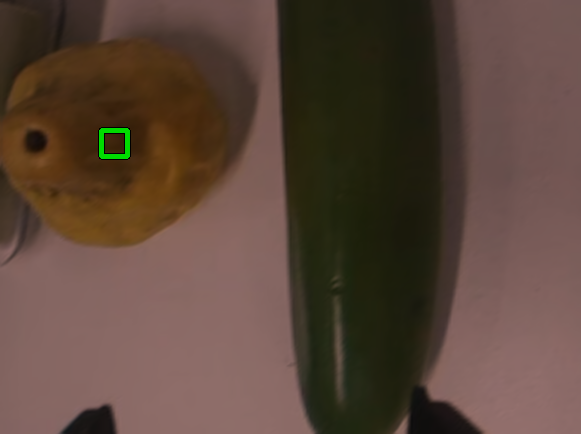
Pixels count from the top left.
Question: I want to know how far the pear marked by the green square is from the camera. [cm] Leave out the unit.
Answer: 21.0

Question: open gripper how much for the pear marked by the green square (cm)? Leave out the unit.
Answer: 7.1

